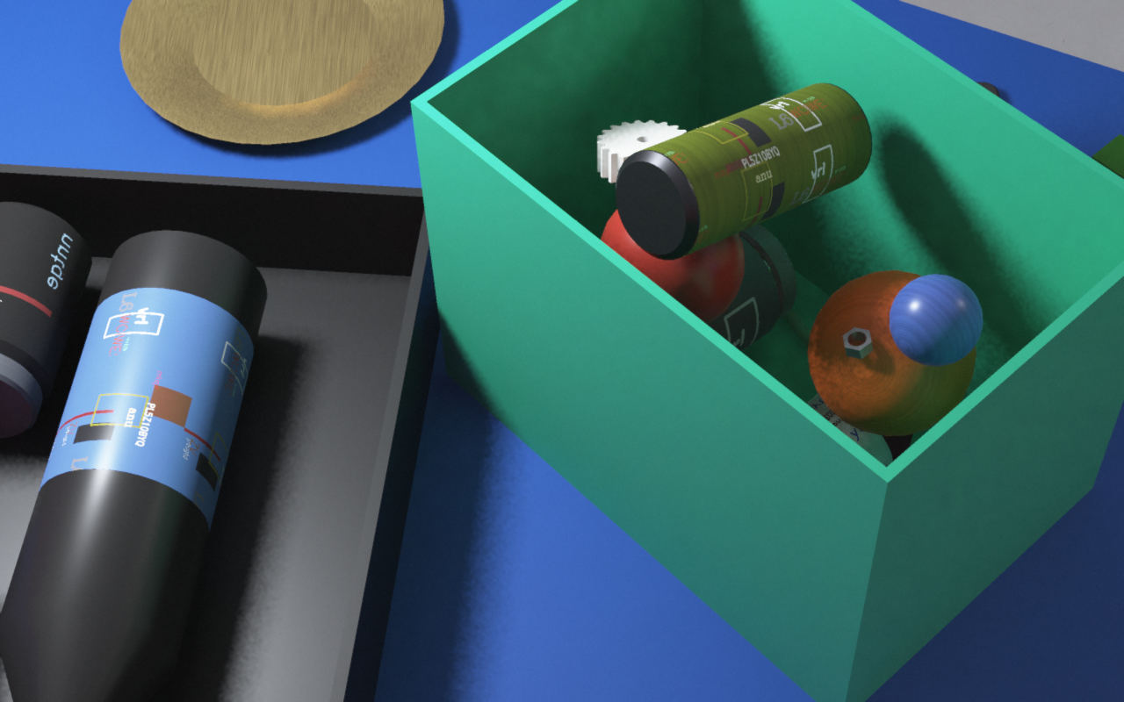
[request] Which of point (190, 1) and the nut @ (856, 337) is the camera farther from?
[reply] point (190, 1)
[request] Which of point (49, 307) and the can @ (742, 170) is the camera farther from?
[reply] point (49, 307)
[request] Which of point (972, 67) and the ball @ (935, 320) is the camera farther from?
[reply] point (972, 67)
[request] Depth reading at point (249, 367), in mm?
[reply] 1053
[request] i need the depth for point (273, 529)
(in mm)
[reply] 1031
